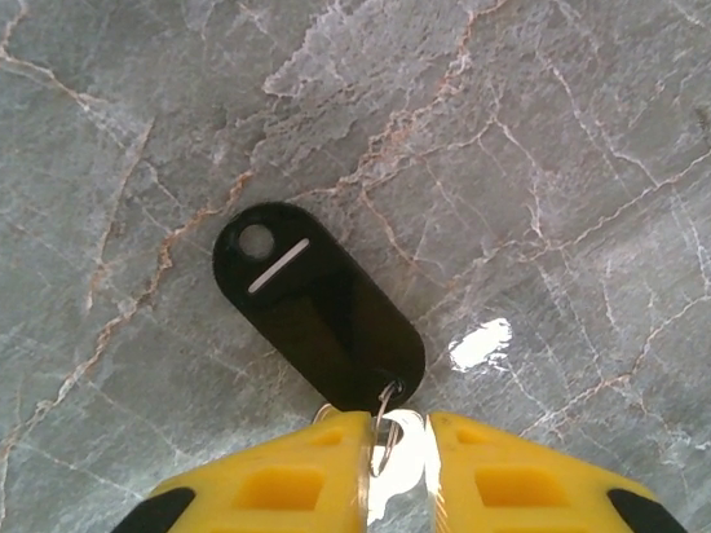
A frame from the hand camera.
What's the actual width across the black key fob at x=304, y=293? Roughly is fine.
2 cm, roughly.
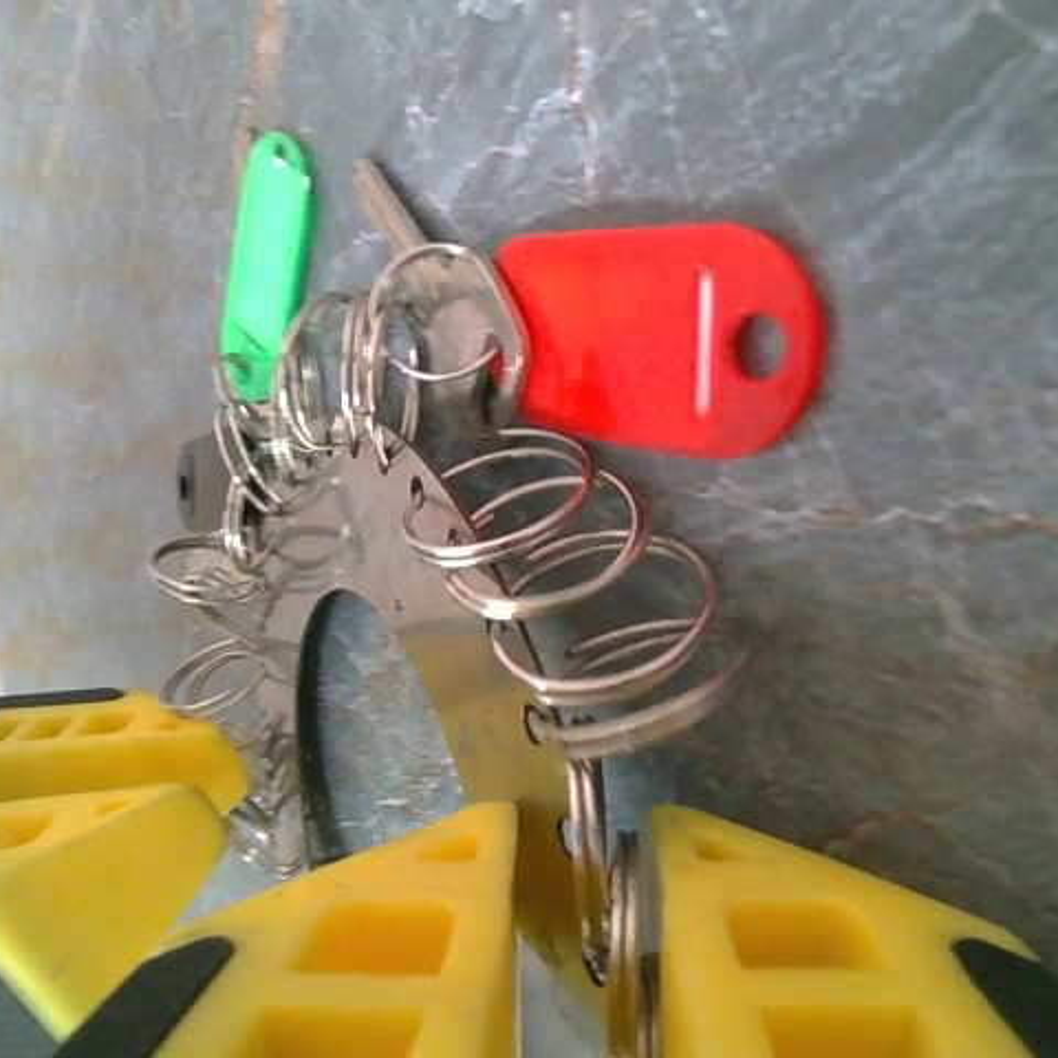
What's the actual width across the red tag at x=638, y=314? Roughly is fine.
2 cm, roughly.
